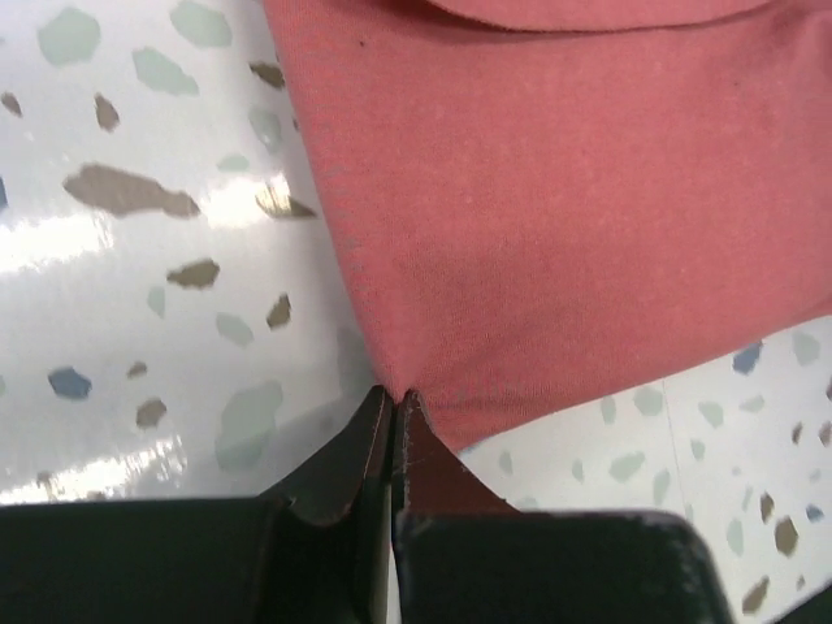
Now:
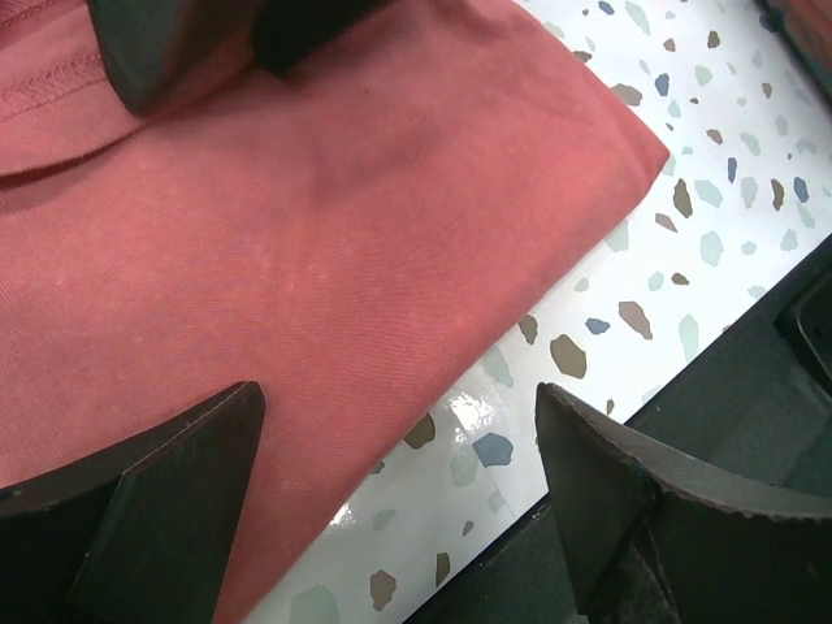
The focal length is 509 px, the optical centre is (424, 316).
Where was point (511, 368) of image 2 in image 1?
[744, 540]
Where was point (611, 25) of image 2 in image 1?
out of view
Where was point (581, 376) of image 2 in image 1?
[789, 554]
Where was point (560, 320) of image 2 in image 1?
[790, 504]
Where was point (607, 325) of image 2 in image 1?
[821, 514]
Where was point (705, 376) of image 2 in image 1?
out of view
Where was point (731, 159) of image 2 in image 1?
out of view
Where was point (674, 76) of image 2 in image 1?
out of view
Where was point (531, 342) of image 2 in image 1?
[764, 520]
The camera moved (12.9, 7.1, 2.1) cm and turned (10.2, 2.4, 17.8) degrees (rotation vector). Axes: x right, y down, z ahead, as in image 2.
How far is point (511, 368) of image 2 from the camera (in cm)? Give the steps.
Same point in image 1: (744, 540)
Lens distortion: small
Without the rotation = (744, 540) rotated by (-10.2, -2.4, -17.8) degrees = (809, 532)
Shift in x = 809 - 511 = 298 px
Pixels from centre = 809 - 424 = 385 px
Depth = (focal length * move right - pixels from centre * move ahead) / shift = (509 * 12.9 - 385 * 2.1) / 298 = (6566.1 - 808.5) / 298 = 5757.6 / 298 = 19.3 cm
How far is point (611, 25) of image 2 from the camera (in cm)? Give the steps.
Same point in image 1: out of view, so can't triangulate
Estimated depth ≈ 25.8 cm
